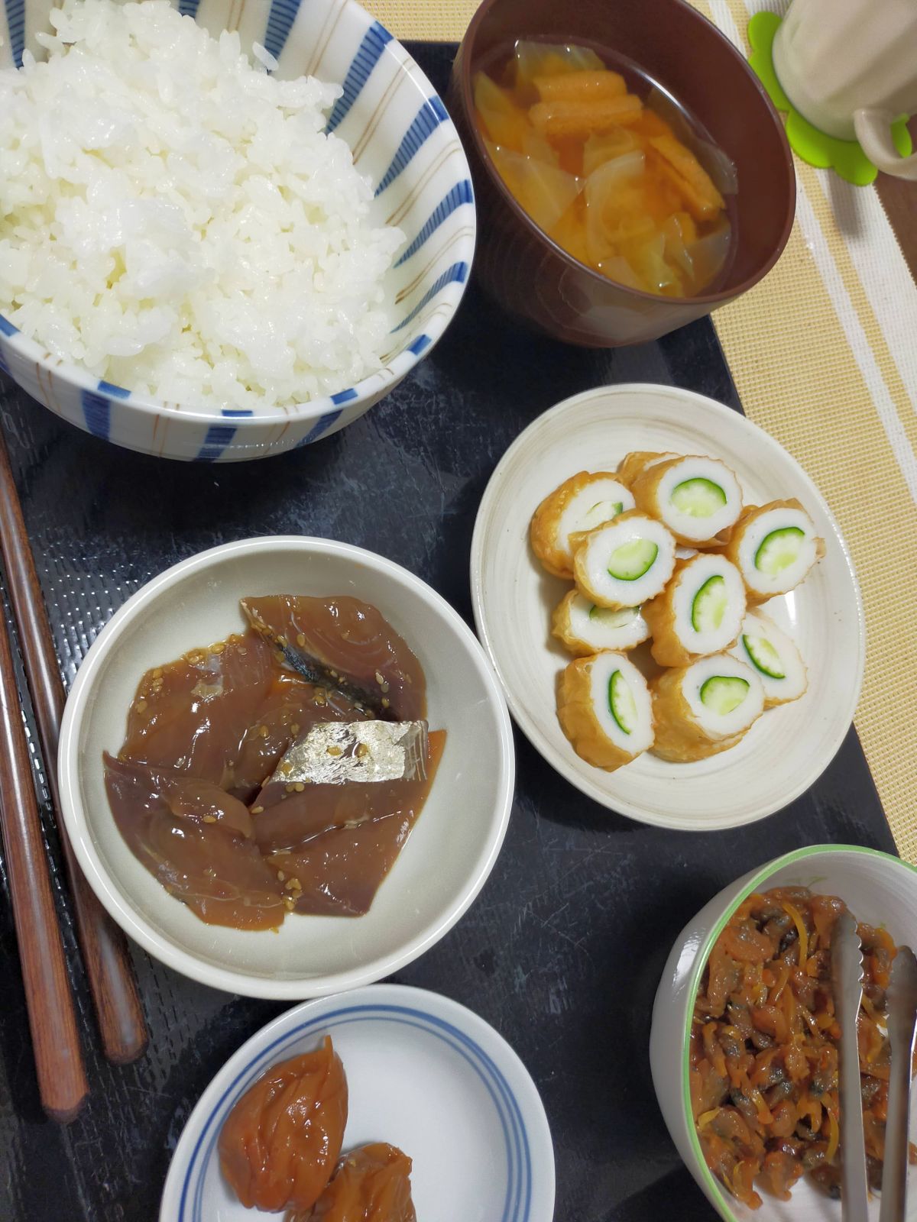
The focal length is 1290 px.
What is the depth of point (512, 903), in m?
0.347
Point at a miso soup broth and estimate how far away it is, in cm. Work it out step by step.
Location: (610, 166)
Opposite edges: (493, 56), (725, 274)
Size in the image = √((725 − 493)² + (274 − 56)²) = 318 px
True size ≈ 9.2 cm
Depth = focal length × true size / size in the image = 1290 × 9.2 / 318 = 37.3 cm
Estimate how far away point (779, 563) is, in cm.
37.8
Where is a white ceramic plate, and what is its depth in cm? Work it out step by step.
Location: (537, 594)
Opposite edges: (544, 415), (786, 803)
Size in the image = √((786 − 544)² + (803 − 415)²) = 457 px
True size ≈ 13.3 cm
Depth = focal length × true size / size in the image = 1290 × 13.3 / 457 = 37.5 cm
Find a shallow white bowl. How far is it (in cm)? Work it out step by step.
Location: (432, 841)
Opposite edges: (157, 577), (425, 947)
Size in the image = √((425 − 157)² + (947 − 577)²) = 457 px
True size ≈ 11.1 cm
Depth = focal length × true size / size in the image = 1290 × 11.1 / 457 = 31.3 cm
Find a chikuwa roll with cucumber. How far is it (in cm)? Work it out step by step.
Location: (690, 496)
Opposite edges: (633, 480), (741, 511)
Size in the image = √((741 − 633)² + (511 − 480)²) = 112 px
True size ≈ 3.2 cm
Depth = focal length × true size / size in the image = 1290 × 3.2 / 112 = 36.9 cm
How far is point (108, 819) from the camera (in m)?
0.295
